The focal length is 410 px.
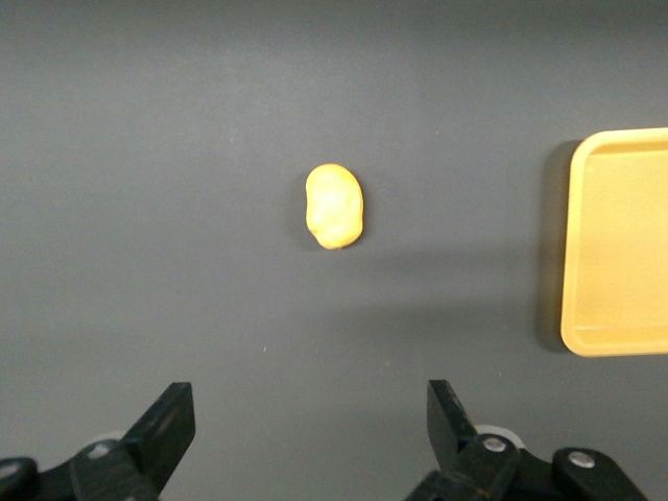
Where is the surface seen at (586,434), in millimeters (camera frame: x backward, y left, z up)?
(-539, -334, -242)

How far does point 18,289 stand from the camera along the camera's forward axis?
1.669 feet

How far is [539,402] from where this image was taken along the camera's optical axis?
0.530 m

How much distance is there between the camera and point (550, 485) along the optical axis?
0.097m

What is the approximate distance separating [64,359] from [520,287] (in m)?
0.595

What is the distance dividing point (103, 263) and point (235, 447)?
11.77 inches

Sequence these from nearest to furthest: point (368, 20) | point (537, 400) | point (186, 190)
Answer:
point (368, 20) → point (186, 190) → point (537, 400)

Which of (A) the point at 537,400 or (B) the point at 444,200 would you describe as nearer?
(B) the point at 444,200

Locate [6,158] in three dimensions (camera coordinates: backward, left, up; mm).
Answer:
(-475, 391, 115)

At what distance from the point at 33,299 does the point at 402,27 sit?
55.5 centimetres

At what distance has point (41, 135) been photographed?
1.539ft

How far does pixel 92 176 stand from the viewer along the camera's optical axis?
0.478 m

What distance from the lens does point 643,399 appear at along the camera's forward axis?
52.7 cm

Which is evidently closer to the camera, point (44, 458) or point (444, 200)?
point (444, 200)

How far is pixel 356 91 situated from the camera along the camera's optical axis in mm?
454

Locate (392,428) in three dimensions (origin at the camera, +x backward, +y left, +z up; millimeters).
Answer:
(-541, -75, -233)

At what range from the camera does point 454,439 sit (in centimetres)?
11.6

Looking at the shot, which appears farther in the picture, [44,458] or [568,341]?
[44,458]

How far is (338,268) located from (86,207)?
31.5 cm

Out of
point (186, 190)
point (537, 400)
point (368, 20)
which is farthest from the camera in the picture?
point (537, 400)

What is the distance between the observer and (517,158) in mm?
466

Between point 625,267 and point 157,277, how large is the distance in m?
0.576

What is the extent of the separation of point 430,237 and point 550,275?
0.156 m
